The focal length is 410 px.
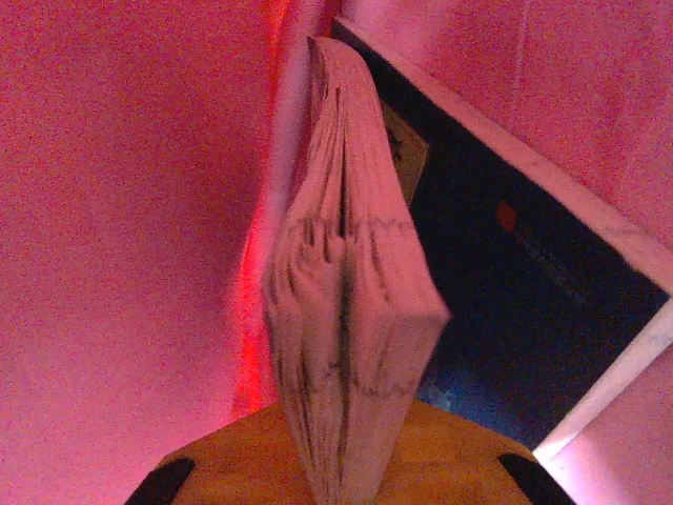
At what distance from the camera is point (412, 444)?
2.73 inches

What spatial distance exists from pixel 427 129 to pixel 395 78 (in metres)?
0.019

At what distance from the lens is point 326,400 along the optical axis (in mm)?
61

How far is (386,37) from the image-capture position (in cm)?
12.4

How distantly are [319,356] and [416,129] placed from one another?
69mm

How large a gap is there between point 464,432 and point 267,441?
0.034 meters

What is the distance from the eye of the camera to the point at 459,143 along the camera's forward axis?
95 millimetres

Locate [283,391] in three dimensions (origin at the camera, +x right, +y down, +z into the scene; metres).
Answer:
(-0.009, 0.021, 0.063)

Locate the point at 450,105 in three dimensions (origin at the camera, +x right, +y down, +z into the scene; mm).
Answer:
(27, -36, 99)

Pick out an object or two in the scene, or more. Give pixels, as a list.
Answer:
- dark navy book (505, 285)

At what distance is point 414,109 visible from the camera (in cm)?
10.6

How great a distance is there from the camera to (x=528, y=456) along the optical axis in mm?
63

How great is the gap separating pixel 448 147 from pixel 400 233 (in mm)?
42

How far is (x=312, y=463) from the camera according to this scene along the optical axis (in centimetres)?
6.0

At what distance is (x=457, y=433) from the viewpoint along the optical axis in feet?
0.230
